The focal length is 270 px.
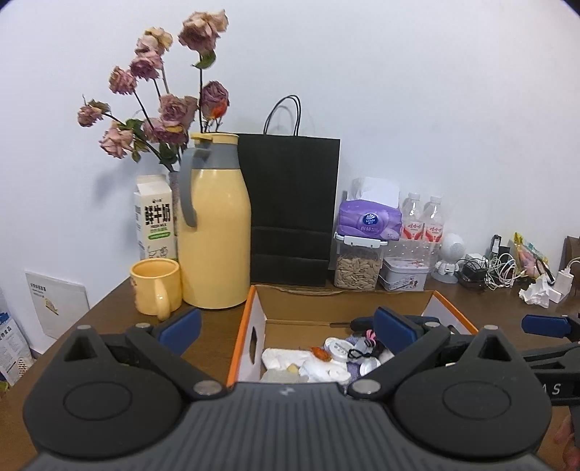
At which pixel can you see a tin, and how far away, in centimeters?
(405, 279), 58.6 centimeters

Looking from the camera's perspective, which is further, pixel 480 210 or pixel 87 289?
pixel 87 289

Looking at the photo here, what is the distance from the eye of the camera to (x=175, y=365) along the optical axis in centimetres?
6.8

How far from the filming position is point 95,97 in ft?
1.965

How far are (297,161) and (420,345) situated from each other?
1.687ft

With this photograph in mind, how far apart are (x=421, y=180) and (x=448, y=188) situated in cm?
9.3

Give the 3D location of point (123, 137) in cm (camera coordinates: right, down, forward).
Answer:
(-31.9, -20.4, 42.7)

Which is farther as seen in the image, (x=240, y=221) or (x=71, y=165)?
(x=71, y=165)

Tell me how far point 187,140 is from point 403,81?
1.843 ft

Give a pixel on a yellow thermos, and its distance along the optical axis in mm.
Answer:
[214, 232], 441 mm

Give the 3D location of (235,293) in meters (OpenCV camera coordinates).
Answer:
(-0.098, 0.094, 0.488)

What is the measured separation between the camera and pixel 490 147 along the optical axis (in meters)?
0.614

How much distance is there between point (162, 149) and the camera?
0.525 m

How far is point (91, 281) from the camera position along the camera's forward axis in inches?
30.01

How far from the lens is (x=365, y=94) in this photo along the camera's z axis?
0.597 metres

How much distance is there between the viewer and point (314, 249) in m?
0.594

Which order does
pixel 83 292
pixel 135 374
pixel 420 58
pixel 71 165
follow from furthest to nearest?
1. pixel 83 292
2. pixel 71 165
3. pixel 420 58
4. pixel 135 374

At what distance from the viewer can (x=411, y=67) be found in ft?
1.856

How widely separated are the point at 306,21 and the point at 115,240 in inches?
33.21
